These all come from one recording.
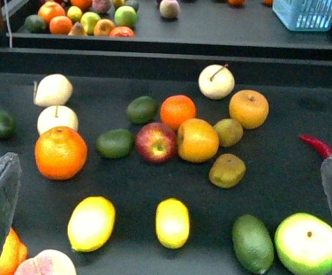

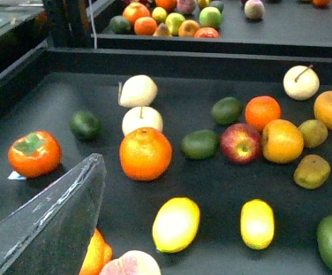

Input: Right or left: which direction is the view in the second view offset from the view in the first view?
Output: left
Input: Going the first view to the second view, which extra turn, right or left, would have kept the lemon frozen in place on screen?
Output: right
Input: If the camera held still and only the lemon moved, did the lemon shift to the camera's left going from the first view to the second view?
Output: no
